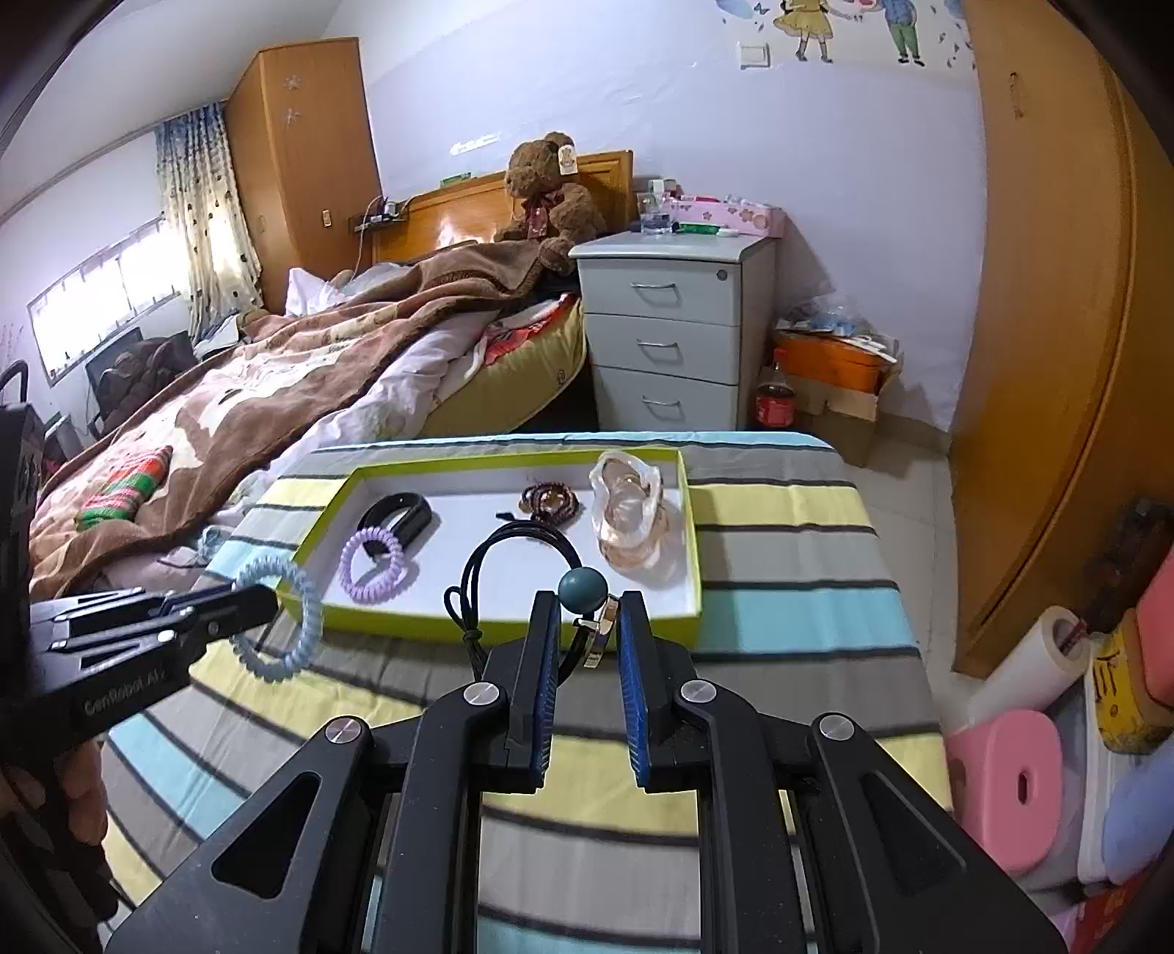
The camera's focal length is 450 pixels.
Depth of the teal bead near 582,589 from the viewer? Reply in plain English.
That's 0.11 meters.

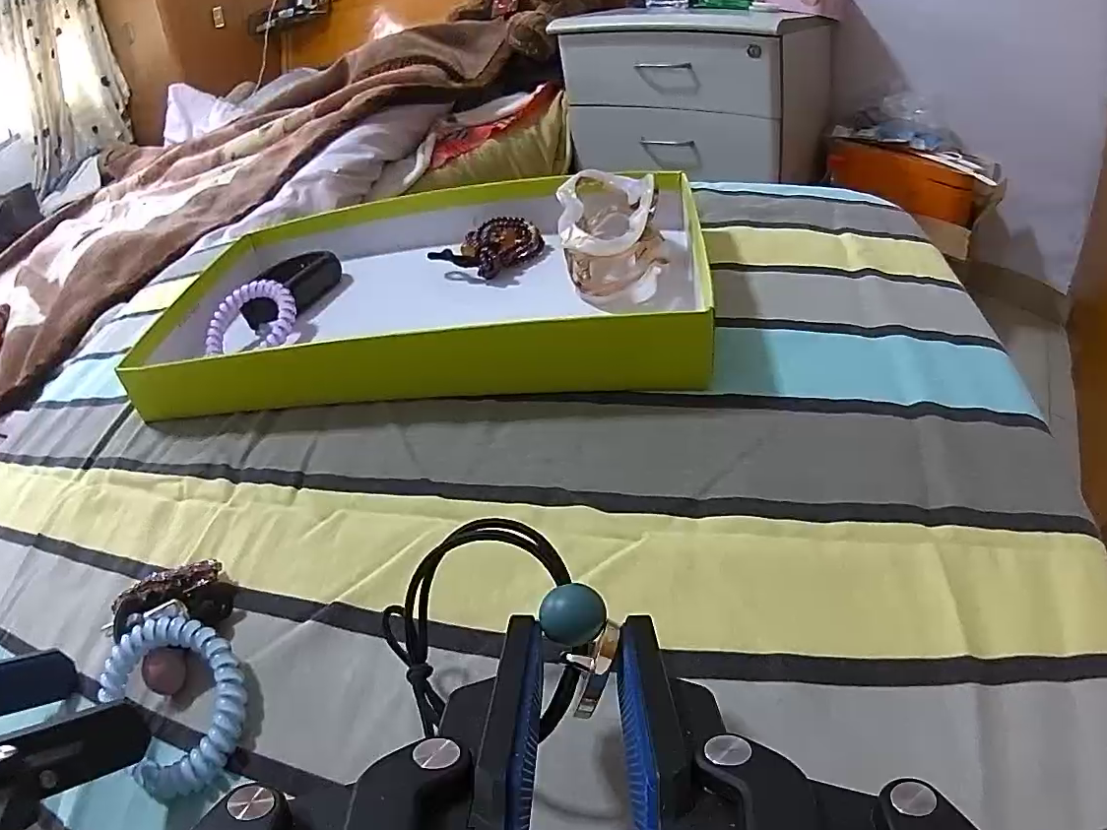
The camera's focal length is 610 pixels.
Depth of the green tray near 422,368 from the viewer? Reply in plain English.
That's 0.22 meters.

